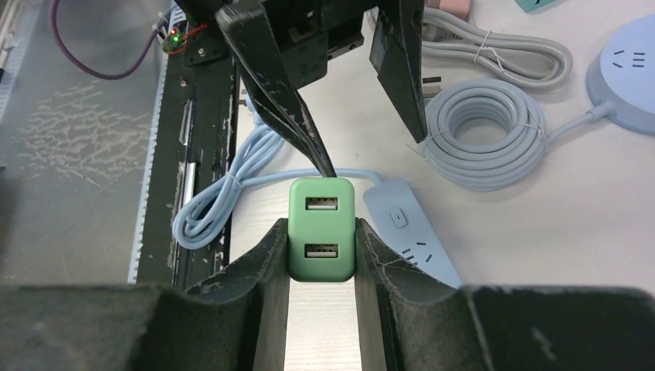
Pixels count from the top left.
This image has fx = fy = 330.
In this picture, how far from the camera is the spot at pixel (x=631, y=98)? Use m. 0.277 metres
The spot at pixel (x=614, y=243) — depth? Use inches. 10.6 inches
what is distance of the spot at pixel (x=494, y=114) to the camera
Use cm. 31.5 centimetres
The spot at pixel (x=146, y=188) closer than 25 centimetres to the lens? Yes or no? no
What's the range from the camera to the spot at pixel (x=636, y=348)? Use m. 0.031 metres
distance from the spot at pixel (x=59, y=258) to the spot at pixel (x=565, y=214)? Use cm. 58.1 centimetres
